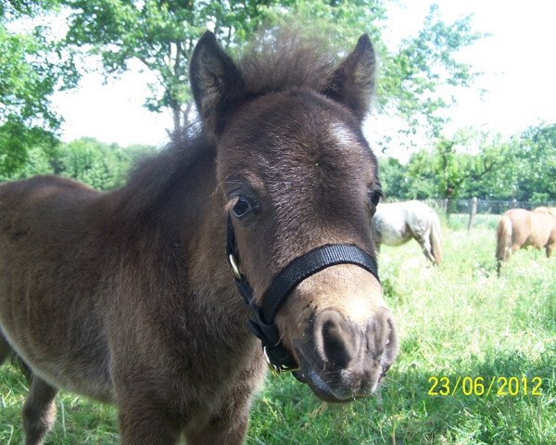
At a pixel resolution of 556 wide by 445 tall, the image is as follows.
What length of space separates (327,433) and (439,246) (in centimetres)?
939

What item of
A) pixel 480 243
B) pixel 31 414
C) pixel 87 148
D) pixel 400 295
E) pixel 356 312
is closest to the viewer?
pixel 356 312

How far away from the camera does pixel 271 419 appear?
3.85 meters

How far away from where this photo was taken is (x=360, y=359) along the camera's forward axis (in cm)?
139

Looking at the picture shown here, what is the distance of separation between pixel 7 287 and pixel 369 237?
2880 millimetres

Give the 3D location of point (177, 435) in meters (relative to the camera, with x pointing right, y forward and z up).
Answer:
(-0.53, 2.34, -1.12)

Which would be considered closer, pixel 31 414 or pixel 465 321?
pixel 31 414

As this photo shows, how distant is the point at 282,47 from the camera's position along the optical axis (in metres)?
2.48

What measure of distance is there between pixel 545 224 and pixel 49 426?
12.4m

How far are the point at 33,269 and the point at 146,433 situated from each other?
1533 mm

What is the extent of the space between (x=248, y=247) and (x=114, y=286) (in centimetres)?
114

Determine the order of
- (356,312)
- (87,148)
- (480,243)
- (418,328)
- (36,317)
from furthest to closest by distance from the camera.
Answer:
(87,148) > (480,243) > (418,328) > (36,317) > (356,312)

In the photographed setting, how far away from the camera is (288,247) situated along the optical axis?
166 centimetres

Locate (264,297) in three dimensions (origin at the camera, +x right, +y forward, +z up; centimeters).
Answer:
(-5, 175, -29)

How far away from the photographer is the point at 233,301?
85.8 inches

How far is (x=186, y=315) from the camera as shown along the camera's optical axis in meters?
2.30

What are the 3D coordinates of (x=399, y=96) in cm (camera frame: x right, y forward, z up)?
(482, 1764, 497)

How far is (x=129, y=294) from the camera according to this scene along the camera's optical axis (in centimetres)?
246

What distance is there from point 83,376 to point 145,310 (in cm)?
85

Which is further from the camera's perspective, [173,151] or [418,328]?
[418,328]

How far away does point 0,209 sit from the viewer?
3.78 m

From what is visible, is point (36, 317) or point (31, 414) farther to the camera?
point (31, 414)

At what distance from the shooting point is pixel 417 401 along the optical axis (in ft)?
12.6
